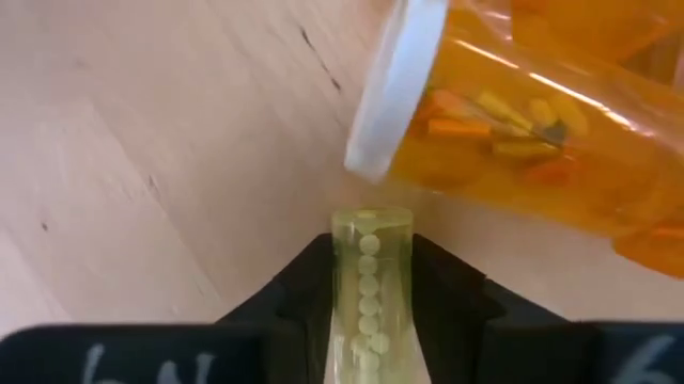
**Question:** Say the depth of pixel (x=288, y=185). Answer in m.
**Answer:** approximately 0.100 metres

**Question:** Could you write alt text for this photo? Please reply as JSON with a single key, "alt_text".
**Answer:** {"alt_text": "A black gripper holds a clear, yellowish tube of small pale round pellets above a wooden surface, next to an orange see-through container with a white cap."}

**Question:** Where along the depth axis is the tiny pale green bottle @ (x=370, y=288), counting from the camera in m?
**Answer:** approximately 0.098 metres

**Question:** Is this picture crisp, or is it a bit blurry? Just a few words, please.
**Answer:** A bit soft and blurry

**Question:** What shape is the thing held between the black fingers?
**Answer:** It is a narrow, upright cylinder, like a little tube.

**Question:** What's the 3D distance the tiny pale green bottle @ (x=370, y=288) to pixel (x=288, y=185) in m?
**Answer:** approximately 0.038 metres

